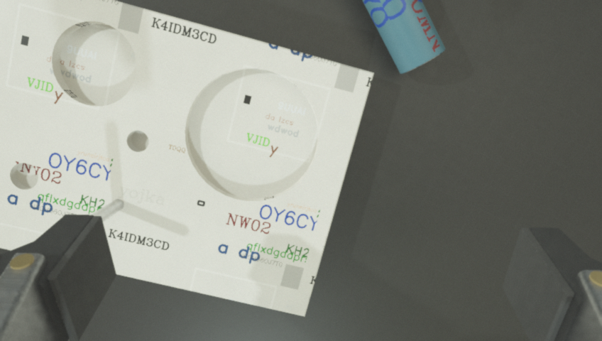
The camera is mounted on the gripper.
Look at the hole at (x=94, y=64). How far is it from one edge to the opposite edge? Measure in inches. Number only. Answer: 1.2
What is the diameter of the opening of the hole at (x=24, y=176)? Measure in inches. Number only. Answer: 0.4
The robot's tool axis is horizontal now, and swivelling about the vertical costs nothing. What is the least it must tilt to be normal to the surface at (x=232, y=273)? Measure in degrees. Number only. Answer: 90
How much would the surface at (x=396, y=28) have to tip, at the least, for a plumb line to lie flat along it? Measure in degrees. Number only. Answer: 55
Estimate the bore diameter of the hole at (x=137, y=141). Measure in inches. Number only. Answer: 0.3
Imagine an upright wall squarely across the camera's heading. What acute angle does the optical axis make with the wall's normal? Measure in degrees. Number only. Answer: 80
